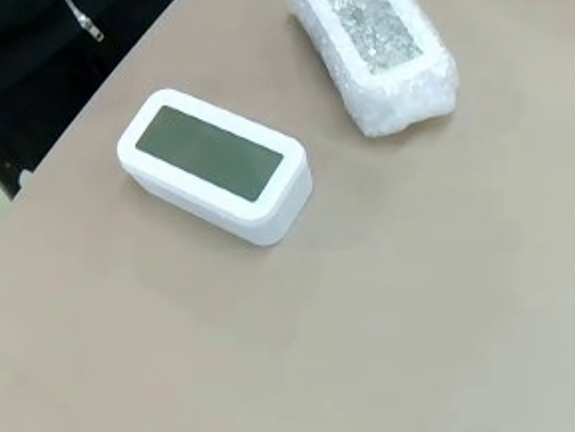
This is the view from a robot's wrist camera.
Operator: How far would I have to move to get from pixel [122, 397] to pixel [247, 174] in a straight line?
A) 18.0cm B) 11.0cm
Robot: A) 18.0cm
Operator: From the camera, how far is pixel [486, 397]?
A) 22.4cm B) 44.5cm
Robot: B) 44.5cm
Operator: Guess how far pixel [36, 38] is from the lens.
A) 190.2cm B) 66.0cm C) 322.8cm D) 112.0cm
Robot: B) 66.0cm
Operator: Guess how far pixel [247, 174] is from the lens.
A) 25.2cm B) 49.3cm C) 96.7cm D) 12.8cm
Robot: B) 49.3cm
